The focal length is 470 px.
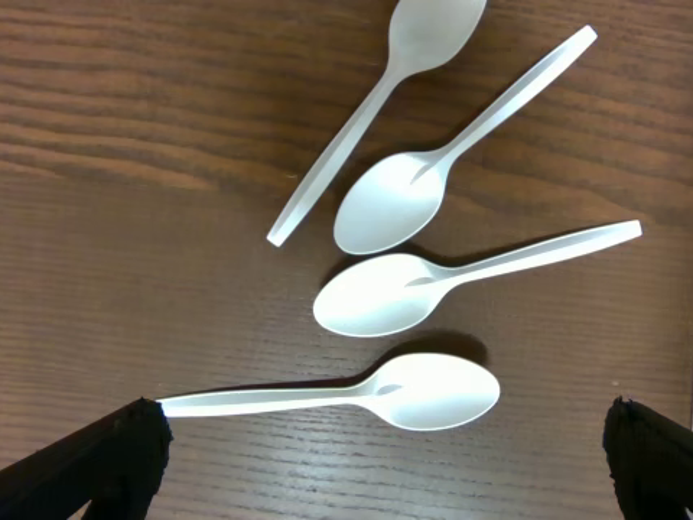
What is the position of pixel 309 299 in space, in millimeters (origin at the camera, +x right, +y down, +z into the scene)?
(-18, 20, 234)

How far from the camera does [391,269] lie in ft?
0.727

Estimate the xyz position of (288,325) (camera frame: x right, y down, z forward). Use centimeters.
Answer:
(-2.8, 3.3, 23.5)

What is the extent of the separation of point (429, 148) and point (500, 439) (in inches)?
5.95

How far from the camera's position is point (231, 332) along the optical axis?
23.6 centimetres

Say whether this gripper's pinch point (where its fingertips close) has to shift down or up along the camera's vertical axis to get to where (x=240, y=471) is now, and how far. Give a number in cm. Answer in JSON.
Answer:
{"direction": "down", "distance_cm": 7.1}

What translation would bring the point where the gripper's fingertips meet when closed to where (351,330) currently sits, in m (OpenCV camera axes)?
(-0.004, -0.001, 0.128)

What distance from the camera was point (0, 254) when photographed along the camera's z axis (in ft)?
0.790

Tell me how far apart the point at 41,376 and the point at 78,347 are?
0.076 ft

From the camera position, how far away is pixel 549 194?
22.9cm

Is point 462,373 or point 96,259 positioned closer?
point 462,373

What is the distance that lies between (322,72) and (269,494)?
0.211 meters

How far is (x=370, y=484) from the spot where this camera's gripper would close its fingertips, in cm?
16.0

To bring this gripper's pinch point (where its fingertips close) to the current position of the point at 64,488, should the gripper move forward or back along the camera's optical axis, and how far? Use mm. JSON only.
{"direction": "back", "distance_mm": 25}

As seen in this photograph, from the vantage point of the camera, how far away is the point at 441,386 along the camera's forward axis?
220 mm

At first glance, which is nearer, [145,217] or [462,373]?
[462,373]

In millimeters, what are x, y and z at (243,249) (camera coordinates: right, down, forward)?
(-50, -5, 236)

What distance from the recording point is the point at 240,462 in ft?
0.776

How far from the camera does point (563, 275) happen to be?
0.229m

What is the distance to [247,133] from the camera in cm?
23.5

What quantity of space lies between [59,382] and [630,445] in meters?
0.251

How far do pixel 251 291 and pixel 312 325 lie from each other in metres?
0.034

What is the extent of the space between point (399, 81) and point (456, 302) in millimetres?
113

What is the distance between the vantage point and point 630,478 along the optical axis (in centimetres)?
8.2
